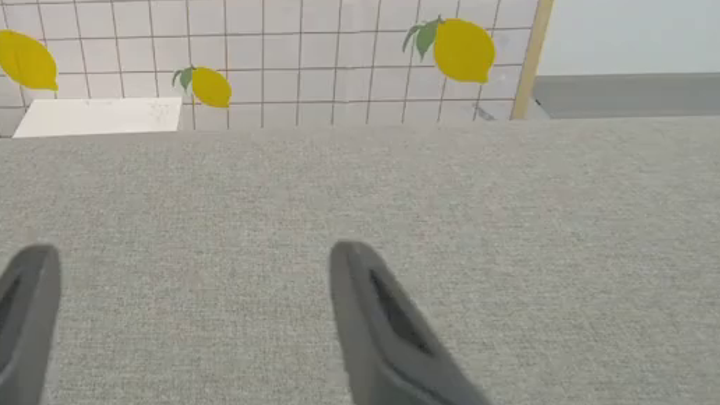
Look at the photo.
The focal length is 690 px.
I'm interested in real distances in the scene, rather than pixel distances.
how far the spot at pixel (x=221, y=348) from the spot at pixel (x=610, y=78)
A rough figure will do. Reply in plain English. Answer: Close to 1125 mm.
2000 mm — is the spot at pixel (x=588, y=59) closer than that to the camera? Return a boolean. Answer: true
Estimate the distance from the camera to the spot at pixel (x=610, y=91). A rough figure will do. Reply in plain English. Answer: It's 1281 mm away.
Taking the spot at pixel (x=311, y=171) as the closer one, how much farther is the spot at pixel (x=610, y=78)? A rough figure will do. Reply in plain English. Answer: Looks like 868 mm.
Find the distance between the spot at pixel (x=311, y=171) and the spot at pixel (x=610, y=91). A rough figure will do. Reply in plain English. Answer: Estimated: 994 mm.
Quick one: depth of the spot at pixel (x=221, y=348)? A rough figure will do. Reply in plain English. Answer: It's 272 mm away.
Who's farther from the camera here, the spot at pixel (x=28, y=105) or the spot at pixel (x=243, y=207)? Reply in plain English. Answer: That's the spot at pixel (x=28, y=105).
